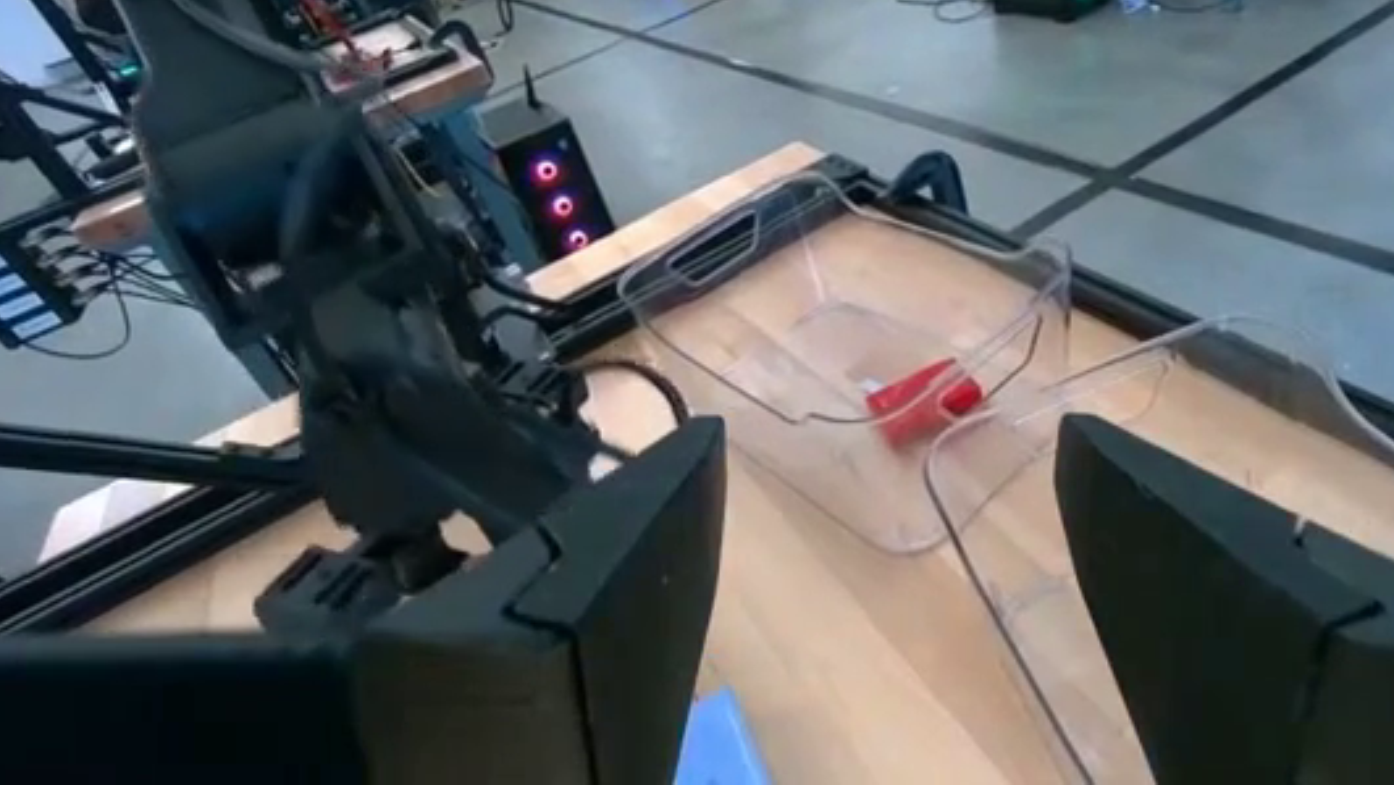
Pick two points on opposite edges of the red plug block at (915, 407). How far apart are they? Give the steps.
True size: about 6.1 cm
Edges: (880, 425), (969, 381)
Apparent size = sqrt((969 - 880)^2 + (425 - 381)^2) = 99 px
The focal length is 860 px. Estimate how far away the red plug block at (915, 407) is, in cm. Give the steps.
Distance from the camera = focal length * true size / apparent size = 860 * 6.1 / 99 = 53.0 cm
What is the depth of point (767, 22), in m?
4.66
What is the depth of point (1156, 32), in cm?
316.8
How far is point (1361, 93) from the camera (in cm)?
244.2
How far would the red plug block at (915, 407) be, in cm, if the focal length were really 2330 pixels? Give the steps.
Distance from the camera = focal length * true size / apparent size = 2330 * 6.1 / 99 = 143.6 cm
